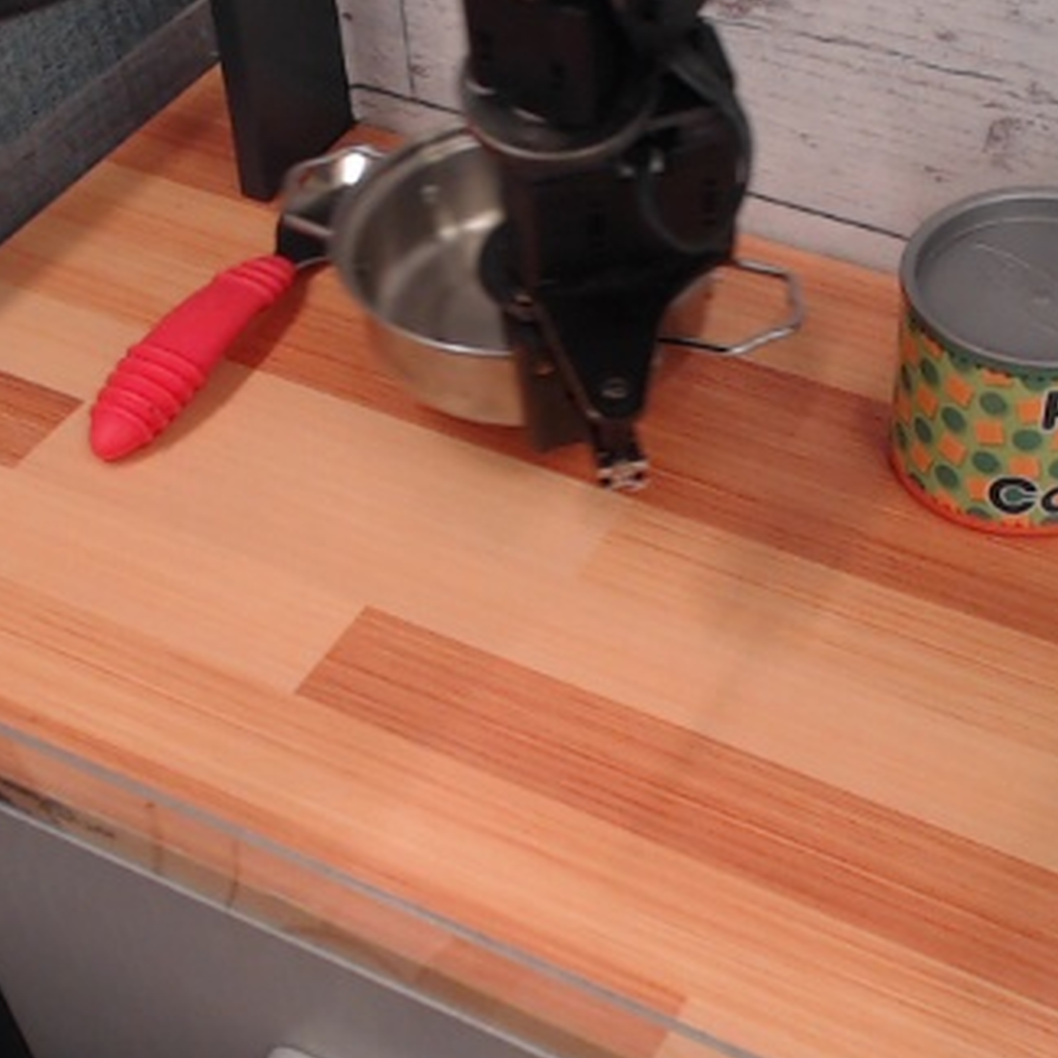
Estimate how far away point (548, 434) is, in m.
0.461
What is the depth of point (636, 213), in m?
0.411
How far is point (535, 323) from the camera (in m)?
0.438
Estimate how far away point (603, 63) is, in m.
0.375
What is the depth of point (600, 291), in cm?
42.4
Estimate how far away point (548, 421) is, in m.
0.455
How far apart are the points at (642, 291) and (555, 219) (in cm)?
2.8
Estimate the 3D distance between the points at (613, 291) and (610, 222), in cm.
1.7
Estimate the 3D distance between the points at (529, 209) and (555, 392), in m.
0.053
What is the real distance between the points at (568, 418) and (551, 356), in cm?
3.7
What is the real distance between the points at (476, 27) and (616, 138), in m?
0.034
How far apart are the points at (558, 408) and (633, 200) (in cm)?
6.1
